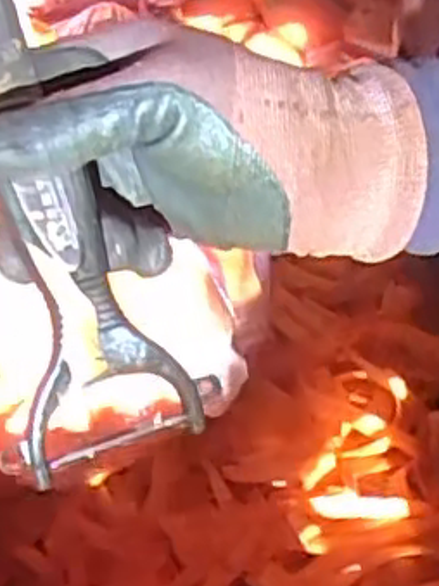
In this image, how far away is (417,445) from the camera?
2.161ft

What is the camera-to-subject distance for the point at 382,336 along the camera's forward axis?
713mm

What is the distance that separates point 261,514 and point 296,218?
338mm

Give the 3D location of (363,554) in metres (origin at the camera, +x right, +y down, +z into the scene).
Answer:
(0.083, 0.149, 0.594)

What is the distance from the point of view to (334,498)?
2.036 feet

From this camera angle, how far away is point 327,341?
0.71m

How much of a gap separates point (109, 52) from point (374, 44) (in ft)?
1.46

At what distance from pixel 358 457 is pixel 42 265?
1.236 feet

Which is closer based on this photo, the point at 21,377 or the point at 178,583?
the point at 21,377

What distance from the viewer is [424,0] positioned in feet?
1.55

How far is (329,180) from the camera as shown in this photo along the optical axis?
331mm

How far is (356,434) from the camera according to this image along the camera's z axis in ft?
2.17

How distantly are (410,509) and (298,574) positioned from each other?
7.7cm

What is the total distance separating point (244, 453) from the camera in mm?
655

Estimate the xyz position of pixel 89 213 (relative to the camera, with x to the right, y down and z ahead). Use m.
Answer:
(-0.042, -0.026, 0.334)

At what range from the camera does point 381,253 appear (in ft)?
1.18

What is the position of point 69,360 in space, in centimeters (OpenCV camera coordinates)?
(-4.8, 2.1, 32.9)

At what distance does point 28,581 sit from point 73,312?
394mm

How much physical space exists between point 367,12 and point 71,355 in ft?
1.68
